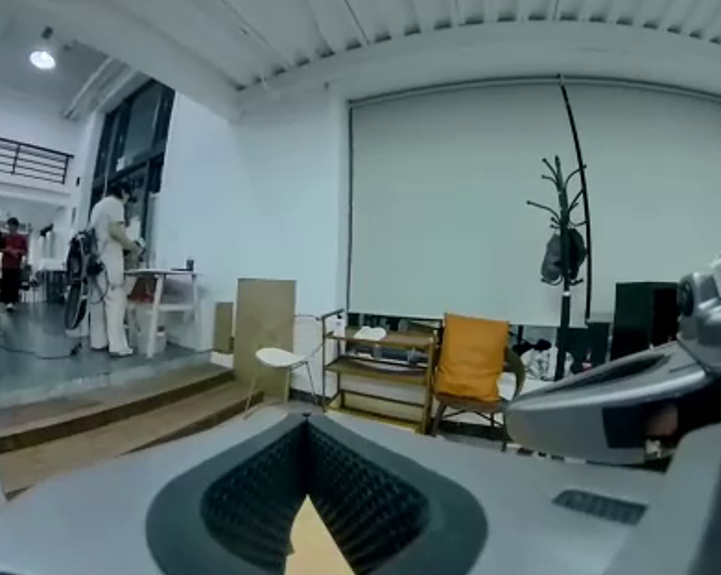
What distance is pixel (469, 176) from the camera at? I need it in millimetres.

1959

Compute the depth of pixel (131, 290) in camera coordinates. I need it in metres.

2.414

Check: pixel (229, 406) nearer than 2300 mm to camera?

yes

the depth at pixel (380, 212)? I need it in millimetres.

2177

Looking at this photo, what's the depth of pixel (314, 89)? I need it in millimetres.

2127

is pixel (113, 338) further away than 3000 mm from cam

no

